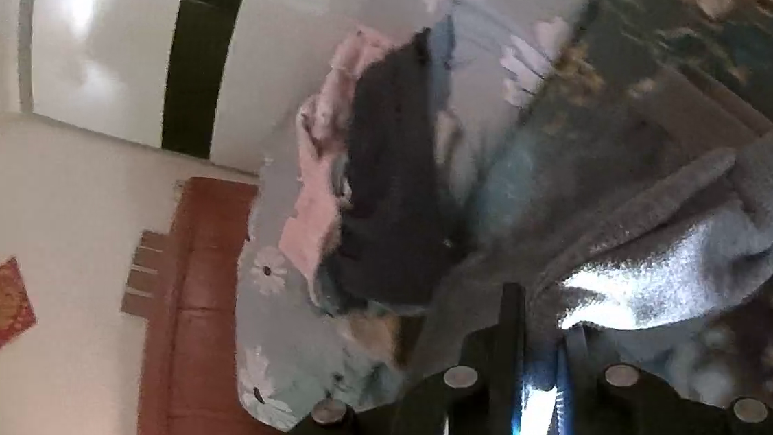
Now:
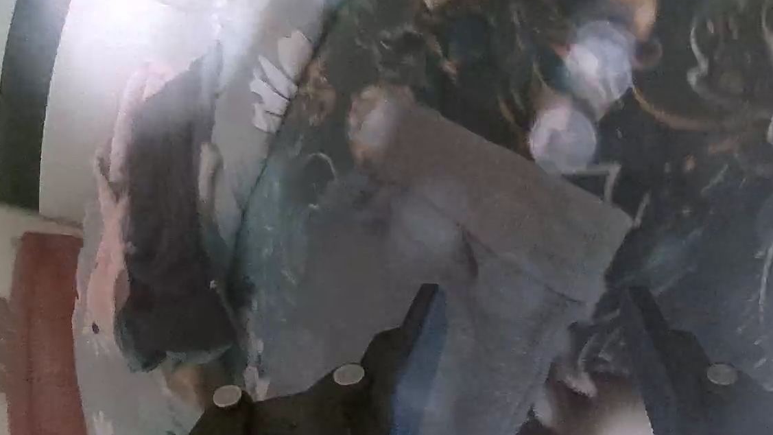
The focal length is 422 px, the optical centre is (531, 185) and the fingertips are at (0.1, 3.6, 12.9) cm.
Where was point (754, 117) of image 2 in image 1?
out of view
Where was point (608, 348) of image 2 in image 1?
out of view
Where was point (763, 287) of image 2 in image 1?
out of view
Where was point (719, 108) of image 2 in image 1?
out of view
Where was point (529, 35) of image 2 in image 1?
out of view
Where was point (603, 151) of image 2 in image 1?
out of view
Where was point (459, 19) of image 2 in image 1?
[742, 31]
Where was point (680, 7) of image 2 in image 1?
out of view
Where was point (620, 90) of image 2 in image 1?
out of view
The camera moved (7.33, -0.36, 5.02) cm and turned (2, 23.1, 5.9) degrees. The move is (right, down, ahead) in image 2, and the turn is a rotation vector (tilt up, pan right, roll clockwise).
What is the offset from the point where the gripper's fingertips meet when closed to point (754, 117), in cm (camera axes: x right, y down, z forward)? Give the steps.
Same point in image 1: out of view, so can't triangulate
Depth ≈ 15.8 cm
Right of the camera ≈ 9.4 cm
Down from the camera ≈ -2.8 cm
From the fingertips = (right, down, depth) - fingertips = (9.4, -2.8, 15.8) - (0.1, 3.6, 12.9) = (9.3, -6.4, 2.9) cm
If I closed now, would that point be between the fingertips? no
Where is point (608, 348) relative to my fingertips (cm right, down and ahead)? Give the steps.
Same point in image 1: out of view, so can't triangulate
Depth ≈ 17.7 cm
Right of the camera ≈ 3.4 cm
Down from the camera ≈ 7.3 cm
From the fingertips = (right, down, depth) - fingertips = (3.4, 7.3, 17.7) - (0.1, 3.6, 12.9) = (3.3, 3.7, 4.8) cm
If I closed now, would that point be between the fingertips? no
